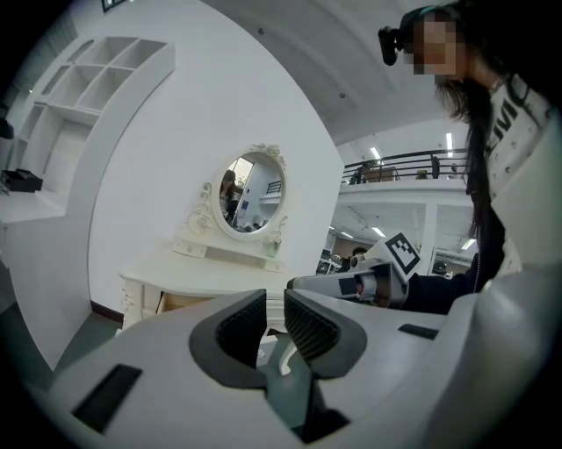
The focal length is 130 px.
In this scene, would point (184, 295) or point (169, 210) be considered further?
point (169, 210)

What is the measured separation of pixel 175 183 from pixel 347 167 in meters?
4.510

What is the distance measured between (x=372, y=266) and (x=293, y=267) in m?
1.021

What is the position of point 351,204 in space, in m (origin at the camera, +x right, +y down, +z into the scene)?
(2.069, -0.538, 3.448)

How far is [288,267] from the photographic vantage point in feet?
3.555

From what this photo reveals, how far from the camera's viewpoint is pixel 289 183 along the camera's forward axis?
99.6cm

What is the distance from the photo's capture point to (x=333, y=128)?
418.0cm

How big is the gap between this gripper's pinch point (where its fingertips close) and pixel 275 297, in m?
0.524

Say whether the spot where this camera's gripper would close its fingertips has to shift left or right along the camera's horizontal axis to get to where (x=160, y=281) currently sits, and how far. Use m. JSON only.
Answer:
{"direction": "left", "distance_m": 0.387}

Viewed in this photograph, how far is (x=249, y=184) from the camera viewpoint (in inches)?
34.92

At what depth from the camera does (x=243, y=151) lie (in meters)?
0.784

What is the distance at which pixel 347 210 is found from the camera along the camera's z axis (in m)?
4.034

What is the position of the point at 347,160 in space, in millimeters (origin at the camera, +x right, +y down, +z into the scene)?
(2933, -2688, 4971)

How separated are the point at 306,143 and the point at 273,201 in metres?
0.615

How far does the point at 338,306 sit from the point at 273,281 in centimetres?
69.1

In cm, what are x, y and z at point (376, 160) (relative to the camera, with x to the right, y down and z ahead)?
(266.5, -174.3, 292.6)

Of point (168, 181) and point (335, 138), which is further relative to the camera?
point (335, 138)

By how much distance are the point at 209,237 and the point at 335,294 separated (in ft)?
2.533

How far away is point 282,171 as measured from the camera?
951 millimetres

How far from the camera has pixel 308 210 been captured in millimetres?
1144

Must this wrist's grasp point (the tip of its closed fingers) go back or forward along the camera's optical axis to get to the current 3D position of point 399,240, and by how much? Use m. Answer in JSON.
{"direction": "forward", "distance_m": 0.042}

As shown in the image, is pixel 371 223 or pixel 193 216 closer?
pixel 193 216

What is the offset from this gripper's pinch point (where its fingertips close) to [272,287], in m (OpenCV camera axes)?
(-0.037, 0.264, 0.513)

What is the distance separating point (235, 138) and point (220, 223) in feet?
1.843

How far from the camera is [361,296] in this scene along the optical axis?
13.6 cm

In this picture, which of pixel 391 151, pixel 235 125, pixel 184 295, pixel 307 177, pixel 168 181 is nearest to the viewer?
pixel 184 295

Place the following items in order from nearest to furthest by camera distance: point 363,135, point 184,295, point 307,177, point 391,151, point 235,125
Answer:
1. point 184,295
2. point 235,125
3. point 307,177
4. point 363,135
5. point 391,151
